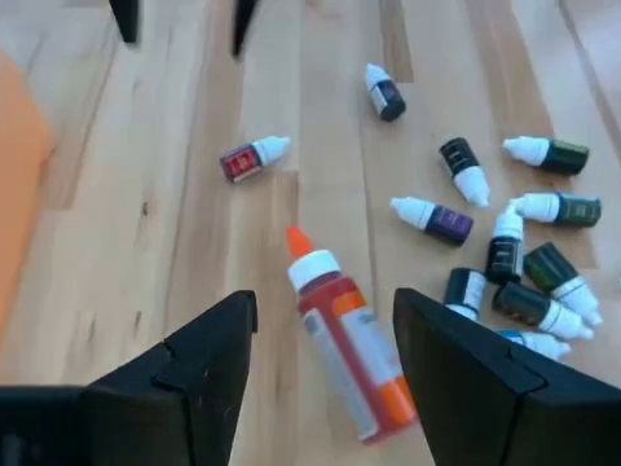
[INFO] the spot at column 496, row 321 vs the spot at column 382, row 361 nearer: The spot at column 382, row 361
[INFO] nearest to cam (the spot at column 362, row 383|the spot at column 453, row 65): The spot at column 362, row 383
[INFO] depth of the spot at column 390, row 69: 0.327 metres
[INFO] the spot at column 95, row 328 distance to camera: 0.237 metres
